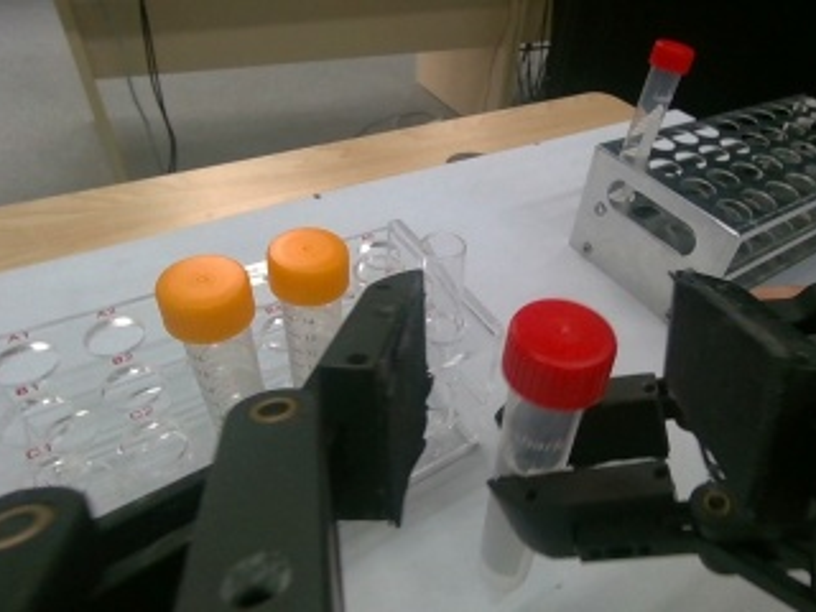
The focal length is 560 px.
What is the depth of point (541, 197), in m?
0.413
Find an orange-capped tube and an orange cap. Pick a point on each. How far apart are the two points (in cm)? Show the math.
Orange-capped tube: at (307, 251), depth ≈ 14.3 cm
Orange cap: at (205, 299), depth ≈ 12.7 cm
Offset in the image plane ≈ 2.2 cm
Depth offset = 14.3 - 12.7 = 1.6 cm
Straight-line distance = sqrt(offset in the image plane^2 + depth offset^2) = sqrt(2.2^2 + 1.6^2) = 2.7 cm
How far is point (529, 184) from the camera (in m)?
0.426
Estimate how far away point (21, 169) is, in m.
1.514
